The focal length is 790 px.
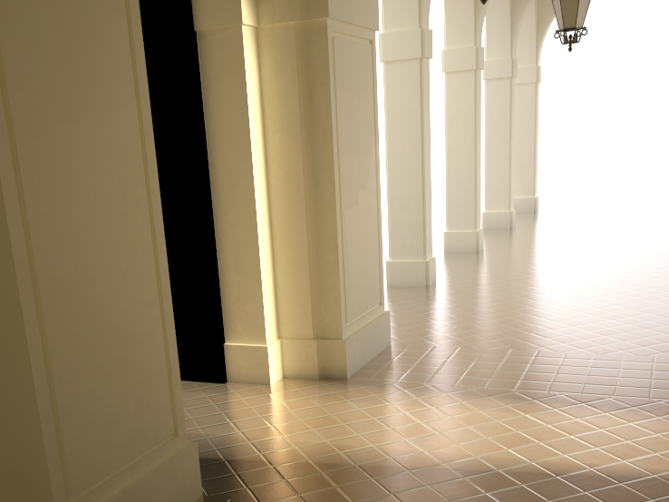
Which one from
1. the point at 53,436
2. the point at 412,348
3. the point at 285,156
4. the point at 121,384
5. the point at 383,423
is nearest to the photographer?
the point at 53,436

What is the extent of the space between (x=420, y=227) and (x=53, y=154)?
371 inches

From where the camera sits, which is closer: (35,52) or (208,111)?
(35,52)

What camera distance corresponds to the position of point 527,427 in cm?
675

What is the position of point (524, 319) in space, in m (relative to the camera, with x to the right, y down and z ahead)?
(2.51, 0.92, 10.69)

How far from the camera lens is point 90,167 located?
4674mm

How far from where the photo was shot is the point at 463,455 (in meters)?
6.20

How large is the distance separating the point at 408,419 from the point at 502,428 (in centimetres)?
83

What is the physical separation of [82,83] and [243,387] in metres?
4.38

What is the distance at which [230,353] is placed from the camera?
8.43 meters

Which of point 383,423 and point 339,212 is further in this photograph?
point 339,212

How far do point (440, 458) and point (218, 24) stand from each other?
4.58 m

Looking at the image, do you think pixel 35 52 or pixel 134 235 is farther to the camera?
pixel 134 235

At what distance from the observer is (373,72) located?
924 cm

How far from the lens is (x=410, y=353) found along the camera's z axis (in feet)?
30.5

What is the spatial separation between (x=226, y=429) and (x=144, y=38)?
13.0 feet

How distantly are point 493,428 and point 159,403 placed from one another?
118 inches

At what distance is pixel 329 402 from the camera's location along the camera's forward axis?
7648mm

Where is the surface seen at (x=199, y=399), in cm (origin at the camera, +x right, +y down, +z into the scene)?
(-138, 151, 796)

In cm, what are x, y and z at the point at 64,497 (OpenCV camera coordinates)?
(-155, 141, 434)

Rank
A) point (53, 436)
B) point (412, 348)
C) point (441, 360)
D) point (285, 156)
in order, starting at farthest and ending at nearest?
point (412, 348) > point (441, 360) > point (285, 156) > point (53, 436)

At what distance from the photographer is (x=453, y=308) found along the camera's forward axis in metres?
11.6

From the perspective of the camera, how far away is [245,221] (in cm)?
819
